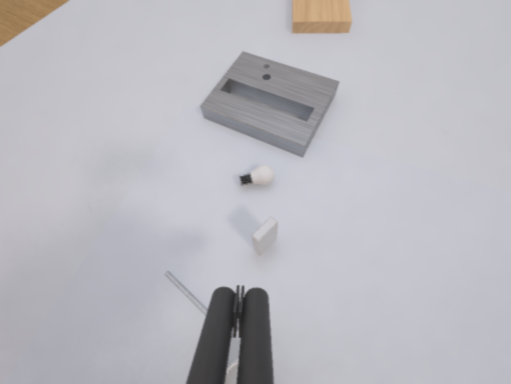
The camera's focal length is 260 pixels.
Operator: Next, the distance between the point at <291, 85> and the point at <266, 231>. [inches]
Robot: 7.3 inches
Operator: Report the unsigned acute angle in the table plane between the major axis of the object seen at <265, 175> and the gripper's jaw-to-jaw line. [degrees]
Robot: 16 deg
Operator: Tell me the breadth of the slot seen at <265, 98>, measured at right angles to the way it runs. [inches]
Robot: 0.8 inches
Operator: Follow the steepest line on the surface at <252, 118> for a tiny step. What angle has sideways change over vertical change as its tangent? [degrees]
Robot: 90 deg
